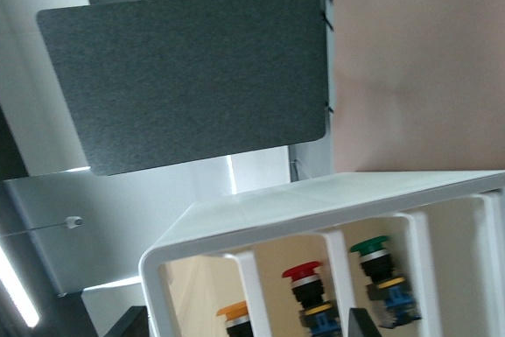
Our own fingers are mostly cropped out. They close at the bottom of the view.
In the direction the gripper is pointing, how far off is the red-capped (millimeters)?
141 mm
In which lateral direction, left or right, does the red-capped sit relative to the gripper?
Right
